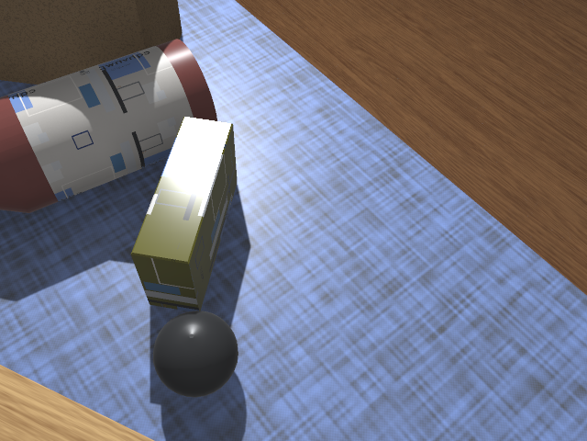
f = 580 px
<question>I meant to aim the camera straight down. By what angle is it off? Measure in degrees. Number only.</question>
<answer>35</answer>
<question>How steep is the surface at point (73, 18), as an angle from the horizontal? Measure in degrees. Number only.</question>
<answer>90</answer>
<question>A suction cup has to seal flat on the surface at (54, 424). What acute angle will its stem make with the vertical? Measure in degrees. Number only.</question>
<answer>0</answer>
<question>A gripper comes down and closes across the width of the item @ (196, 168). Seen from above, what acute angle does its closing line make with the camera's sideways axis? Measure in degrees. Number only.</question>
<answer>7</answer>
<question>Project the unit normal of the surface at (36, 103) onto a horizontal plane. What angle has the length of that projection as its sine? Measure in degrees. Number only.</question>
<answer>3</answer>
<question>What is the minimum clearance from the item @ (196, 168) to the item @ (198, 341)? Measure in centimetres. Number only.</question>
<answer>1.1</answer>
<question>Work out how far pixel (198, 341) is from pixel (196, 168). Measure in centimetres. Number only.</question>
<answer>9.6</answer>
